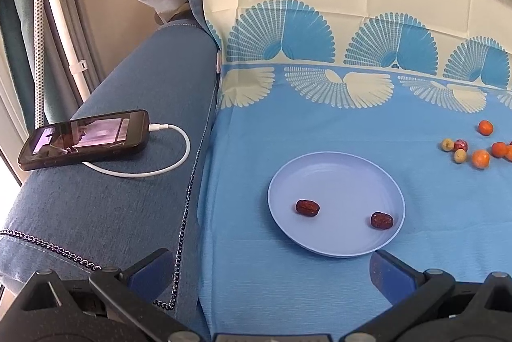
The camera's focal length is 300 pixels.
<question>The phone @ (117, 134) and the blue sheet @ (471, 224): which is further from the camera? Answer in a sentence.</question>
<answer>From the camera's viewpoint, the farther of the phone @ (117, 134) and the blue sheet is the blue sheet.</answer>
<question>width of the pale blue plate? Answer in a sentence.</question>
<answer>The real width of the pale blue plate is roughly 0.198 meters.</answer>
